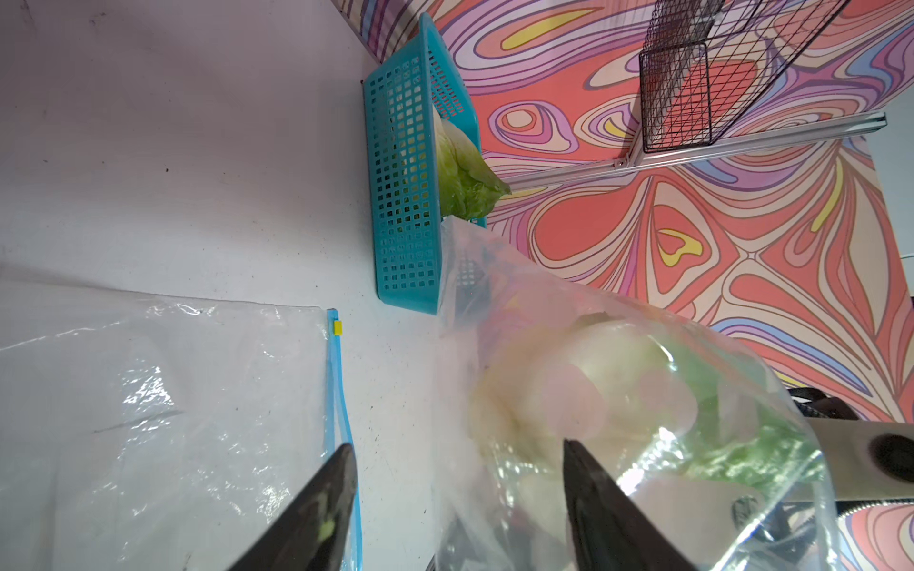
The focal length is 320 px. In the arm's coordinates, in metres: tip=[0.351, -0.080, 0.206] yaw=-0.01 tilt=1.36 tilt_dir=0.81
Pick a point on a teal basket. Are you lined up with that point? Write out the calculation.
Teal basket: at (417, 78)
Spot straight below the gripper: (70, 438)
Error right in the image ≈ 0.155 m
Error up in the image ≈ 0.347 m
Image right, in the arm's axes = (cos(yaw), sin(yaw)) = (cos(-0.01), sin(-0.01)) = (1.000, -0.010)
Image up, in the arm's axes = (-sin(yaw), cos(yaw)) = (0.010, 1.000)
Move = error right * image right + error up * image up = 0.155 * (1.000, -0.010) + 0.347 * (0.010, 1.000) = (0.158, 0.345) m
Goal = tip + move = (0.351, -0.080) + (0.158, 0.345) = (0.509, 0.265) m
Distance to move = sqrt(0.158^2 + 0.345^2) = 0.379 m
Lined up (within 0.02 m)? 0.379 >= 0.02, so no
